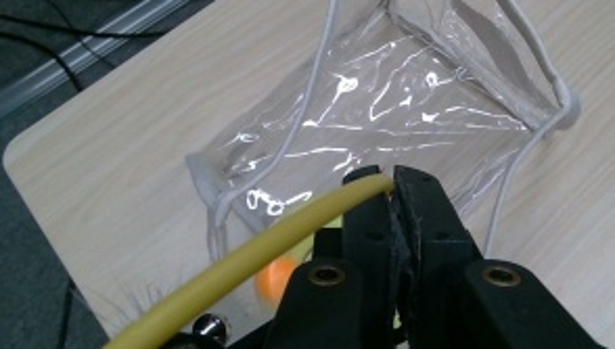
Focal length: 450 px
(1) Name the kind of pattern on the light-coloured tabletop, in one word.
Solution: Woodgrain
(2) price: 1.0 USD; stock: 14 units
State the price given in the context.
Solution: 1.0 USD
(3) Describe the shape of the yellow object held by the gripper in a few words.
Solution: Long, thin and slightly curved
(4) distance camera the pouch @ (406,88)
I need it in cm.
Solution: 42.0 cm
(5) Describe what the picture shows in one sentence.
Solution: A black gripper holds a long yellow object above a light wooden table with a clear plastic bag on it.
